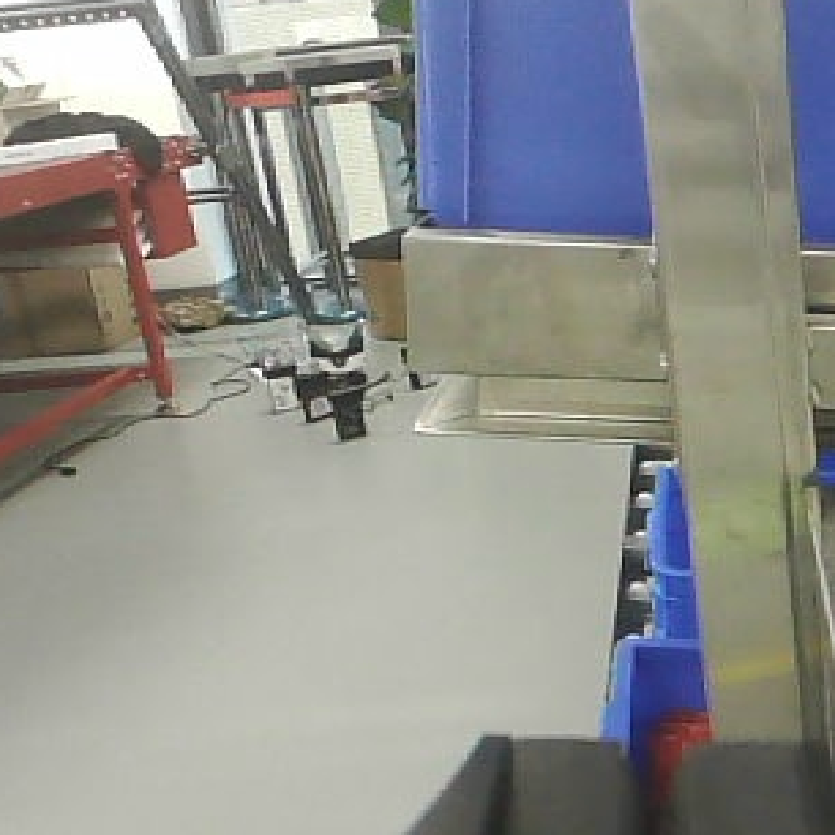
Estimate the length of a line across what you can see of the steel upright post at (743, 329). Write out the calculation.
True span ≈ 6.2 cm
Opposite edges: (668, 337), (806, 323)
Apparent span = √((806 − 668)² + (337 − 323)²) = 139 px
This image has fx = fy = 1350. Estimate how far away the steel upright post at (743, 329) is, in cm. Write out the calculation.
Distance from the camera = focal length × true span / apparent span = 1350 × 6.2 / 139 = 60.2 cm
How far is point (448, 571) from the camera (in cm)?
233.7
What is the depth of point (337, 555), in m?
2.456
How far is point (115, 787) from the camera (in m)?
1.754
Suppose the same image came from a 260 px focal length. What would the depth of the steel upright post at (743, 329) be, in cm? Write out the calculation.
Distance from the camera = focal length × true span / apparent span = 260 × 6.2 / 139 = 11.6 cm
